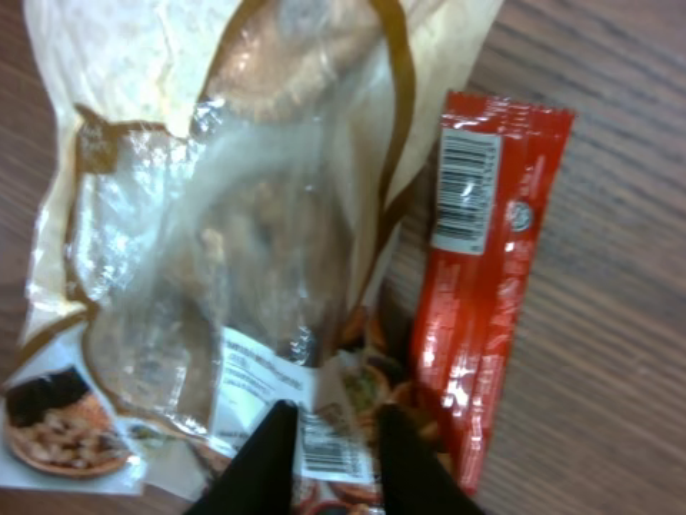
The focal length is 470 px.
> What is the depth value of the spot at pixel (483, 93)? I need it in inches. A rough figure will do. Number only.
5
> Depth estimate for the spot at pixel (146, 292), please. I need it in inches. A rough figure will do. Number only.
5
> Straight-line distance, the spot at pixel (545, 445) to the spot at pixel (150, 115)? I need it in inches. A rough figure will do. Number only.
6
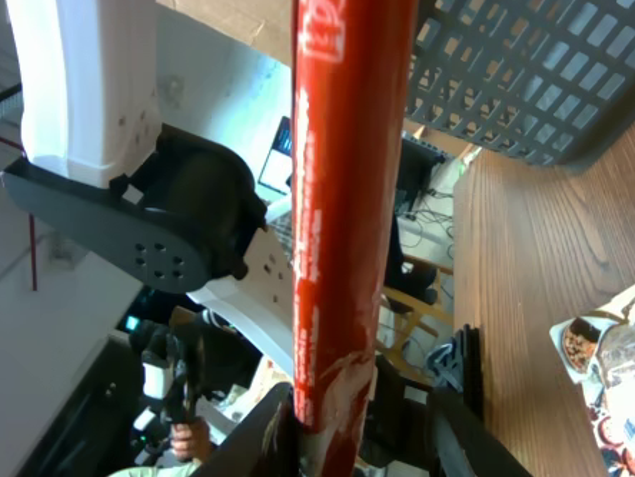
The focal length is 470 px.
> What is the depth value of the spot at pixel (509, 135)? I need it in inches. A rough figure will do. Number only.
18
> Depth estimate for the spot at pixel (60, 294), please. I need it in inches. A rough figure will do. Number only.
159
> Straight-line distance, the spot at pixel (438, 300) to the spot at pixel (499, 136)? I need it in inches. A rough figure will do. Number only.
72
